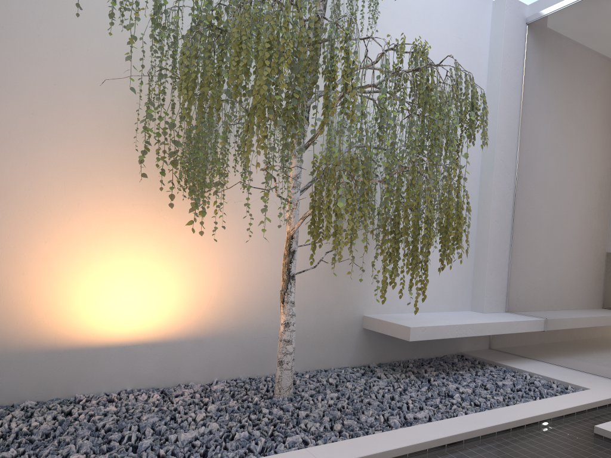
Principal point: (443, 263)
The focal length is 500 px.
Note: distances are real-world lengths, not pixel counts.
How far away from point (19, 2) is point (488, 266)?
3.65 m

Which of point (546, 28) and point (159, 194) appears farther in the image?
point (546, 28)

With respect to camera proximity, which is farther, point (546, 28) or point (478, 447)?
point (546, 28)

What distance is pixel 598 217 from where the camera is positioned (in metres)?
4.09

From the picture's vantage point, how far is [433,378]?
3.79 m

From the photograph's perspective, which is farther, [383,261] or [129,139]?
[129,139]

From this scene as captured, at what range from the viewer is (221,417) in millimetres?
2693

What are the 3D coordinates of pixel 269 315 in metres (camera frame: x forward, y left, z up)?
(3.62, 1.27, -0.38)

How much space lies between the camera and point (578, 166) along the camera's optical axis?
14.0ft

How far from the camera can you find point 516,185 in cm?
482

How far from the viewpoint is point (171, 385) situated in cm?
325

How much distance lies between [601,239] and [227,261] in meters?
2.82

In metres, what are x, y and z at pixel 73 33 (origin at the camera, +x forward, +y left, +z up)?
(2.84, 2.14, 1.30)

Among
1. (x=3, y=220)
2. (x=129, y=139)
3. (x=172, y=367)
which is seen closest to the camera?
(x=3, y=220)

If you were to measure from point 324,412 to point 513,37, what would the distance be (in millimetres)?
3724

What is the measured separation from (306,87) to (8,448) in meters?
2.32

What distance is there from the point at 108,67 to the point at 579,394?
3617 millimetres

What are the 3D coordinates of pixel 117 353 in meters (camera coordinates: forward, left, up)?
(3.05, 2.00, -0.55)

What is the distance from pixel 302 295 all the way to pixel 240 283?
466 mm

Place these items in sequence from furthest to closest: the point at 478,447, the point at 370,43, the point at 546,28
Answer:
the point at 546,28
the point at 370,43
the point at 478,447

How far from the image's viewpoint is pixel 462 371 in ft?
13.5

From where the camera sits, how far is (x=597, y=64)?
4.16m

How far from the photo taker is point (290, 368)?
3.12 m
